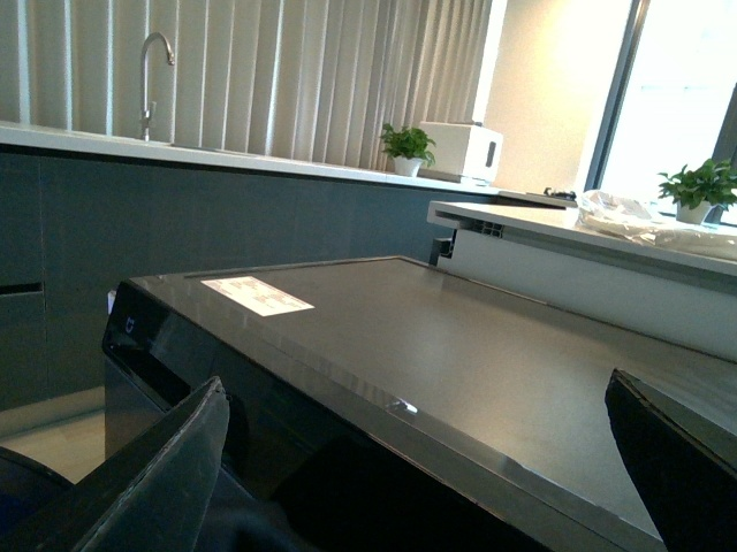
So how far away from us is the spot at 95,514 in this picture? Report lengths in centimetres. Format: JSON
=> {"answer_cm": 6.3}
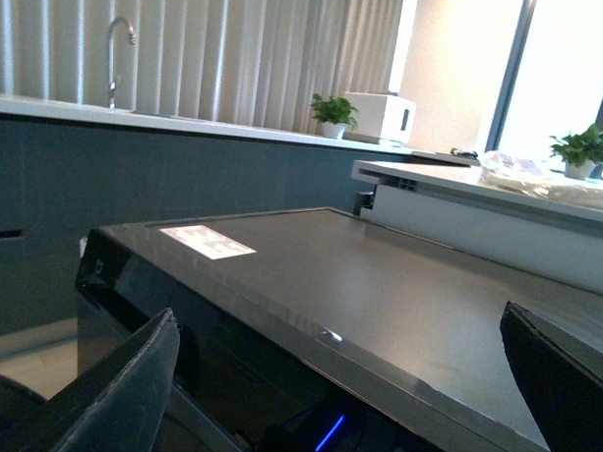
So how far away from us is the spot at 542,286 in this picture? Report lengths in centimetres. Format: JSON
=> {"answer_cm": 59.7}
